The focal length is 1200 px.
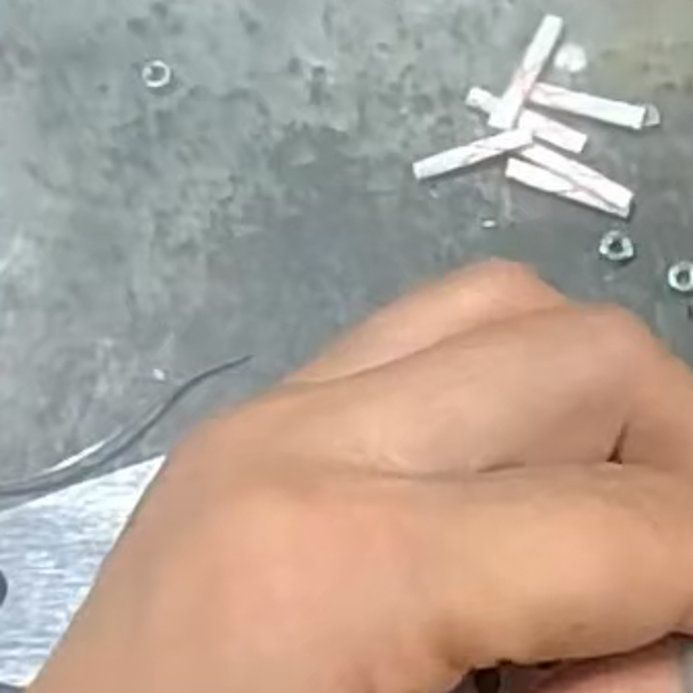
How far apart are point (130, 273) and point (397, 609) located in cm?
16.2

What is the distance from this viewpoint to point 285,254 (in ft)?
0.880

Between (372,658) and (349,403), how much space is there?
32 millimetres

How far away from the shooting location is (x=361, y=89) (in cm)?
27.8

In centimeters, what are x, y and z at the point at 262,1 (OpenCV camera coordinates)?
(-2.1, -8.4, 28.7)

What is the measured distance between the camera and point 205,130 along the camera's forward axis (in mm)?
278

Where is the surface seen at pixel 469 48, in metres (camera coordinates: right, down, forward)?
(0.029, -0.071, 0.279)

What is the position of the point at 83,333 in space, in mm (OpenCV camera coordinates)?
(-57, -4, 268)

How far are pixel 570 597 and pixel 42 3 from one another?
8.64 inches

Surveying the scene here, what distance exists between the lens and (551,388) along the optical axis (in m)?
0.144

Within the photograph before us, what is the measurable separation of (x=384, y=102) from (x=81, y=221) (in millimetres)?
74

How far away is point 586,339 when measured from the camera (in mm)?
147

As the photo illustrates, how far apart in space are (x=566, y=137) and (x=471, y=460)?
144mm

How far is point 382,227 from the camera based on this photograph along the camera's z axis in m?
0.269

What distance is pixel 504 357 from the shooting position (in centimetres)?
14.5

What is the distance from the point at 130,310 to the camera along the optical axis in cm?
26.8

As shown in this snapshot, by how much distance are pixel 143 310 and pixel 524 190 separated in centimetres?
8.8

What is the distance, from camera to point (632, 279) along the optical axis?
26.1cm
